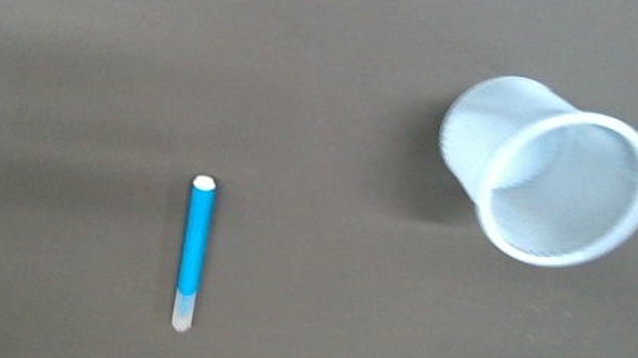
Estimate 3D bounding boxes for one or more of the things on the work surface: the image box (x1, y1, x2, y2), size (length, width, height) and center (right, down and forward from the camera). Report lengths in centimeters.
- blue marker: [173, 175, 216, 333]; [13.9, 1.8, 1.6]; [-9.5, 6.1, 42.6] cm

